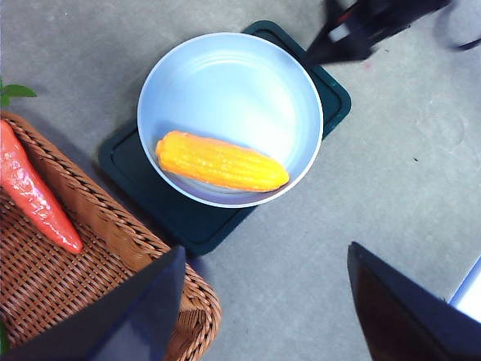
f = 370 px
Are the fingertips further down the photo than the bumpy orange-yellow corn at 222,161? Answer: yes
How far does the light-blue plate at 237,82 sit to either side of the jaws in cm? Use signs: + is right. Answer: -4
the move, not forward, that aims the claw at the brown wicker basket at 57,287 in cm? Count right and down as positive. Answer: -20, 16
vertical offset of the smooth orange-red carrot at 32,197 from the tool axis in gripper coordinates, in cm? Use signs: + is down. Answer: 7
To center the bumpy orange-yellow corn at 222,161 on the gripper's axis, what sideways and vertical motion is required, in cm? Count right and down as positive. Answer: -5, 6
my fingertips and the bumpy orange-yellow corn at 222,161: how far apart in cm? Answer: 27
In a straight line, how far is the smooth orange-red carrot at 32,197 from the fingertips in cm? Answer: 30
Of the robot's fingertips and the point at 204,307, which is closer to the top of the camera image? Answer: the robot's fingertips
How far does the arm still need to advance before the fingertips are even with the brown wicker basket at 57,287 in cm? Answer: 19
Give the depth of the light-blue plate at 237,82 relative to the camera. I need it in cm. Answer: 45
